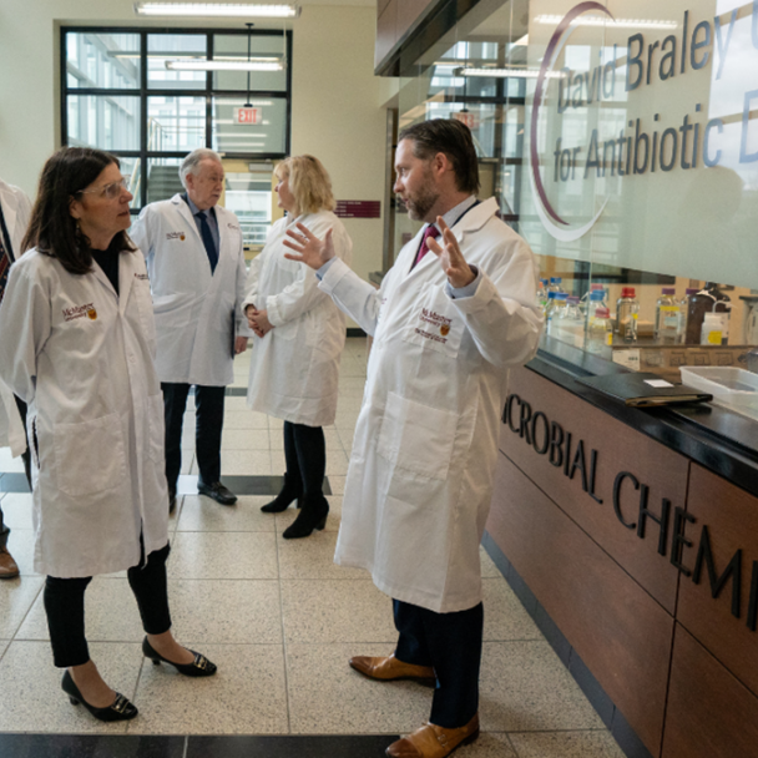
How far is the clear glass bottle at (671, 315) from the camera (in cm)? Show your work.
Edges: (670, 286), (669, 344)
True size ≈ 19.2 cm
Apparent size = √((670 − 669)² + (344 − 286)²) = 58 px
Focal length ≈ 870 px
Depth = focal length × true size ÷ apparent size = 870 × 19.2 ÷ 58 = 288.0 cm
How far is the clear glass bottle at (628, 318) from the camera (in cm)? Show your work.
Edges: (629, 286), (625, 343)
True size ≈ 20.7 cm
Apparent size = √((629 − 625)² + (343 − 286)²) = 57 px
Depth = focal length × true size ÷ apparent size = 870 × 20.7 ÷ 57 = 315.9 cm
